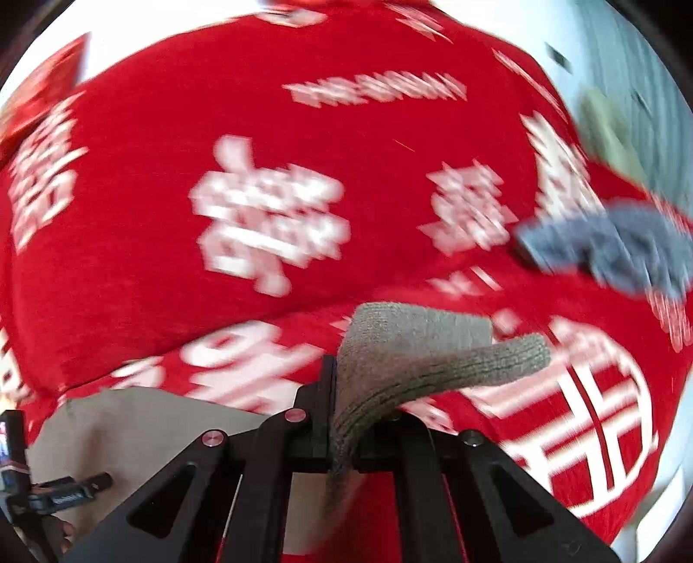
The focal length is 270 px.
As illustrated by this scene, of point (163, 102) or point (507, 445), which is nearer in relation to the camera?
point (507, 445)

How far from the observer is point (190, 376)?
1.079 feet

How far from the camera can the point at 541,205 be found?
49.0 cm

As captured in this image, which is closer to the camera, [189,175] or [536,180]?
[189,175]

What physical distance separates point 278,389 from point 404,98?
0.471 meters

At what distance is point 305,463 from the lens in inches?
2.72

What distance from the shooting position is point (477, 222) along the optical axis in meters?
0.437

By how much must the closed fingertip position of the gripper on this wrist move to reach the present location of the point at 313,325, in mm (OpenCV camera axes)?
(-40, 8, 264)

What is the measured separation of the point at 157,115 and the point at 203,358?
367mm

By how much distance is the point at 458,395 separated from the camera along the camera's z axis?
25.1cm

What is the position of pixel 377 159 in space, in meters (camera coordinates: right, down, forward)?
(0.057, -0.204, 0.362)

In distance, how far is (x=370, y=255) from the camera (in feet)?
1.344

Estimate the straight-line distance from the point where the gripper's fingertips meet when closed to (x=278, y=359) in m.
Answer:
0.229

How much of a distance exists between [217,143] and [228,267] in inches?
6.84

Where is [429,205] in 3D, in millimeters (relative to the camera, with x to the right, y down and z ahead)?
(149, -149, 407)

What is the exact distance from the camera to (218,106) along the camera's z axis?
0.271 m

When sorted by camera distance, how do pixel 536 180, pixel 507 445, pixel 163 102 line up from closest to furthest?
pixel 507 445 < pixel 163 102 < pixel 536 180

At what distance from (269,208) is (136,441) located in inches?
14.22

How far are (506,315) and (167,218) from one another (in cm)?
46.1

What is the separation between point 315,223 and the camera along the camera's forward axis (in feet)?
1.189

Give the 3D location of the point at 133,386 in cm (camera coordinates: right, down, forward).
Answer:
(-32.8, 14.6, 30.9)

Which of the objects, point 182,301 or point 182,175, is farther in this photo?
point 182,301

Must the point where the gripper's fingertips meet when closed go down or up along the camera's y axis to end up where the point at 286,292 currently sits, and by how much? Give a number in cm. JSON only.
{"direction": "up", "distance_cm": 3.9}

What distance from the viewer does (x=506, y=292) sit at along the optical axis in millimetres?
319

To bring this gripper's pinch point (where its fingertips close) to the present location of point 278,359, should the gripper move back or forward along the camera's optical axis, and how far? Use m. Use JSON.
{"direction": "forward", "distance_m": 0.209}

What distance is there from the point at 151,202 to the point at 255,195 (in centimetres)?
15.0

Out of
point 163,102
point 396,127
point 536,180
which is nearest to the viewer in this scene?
point 163,102
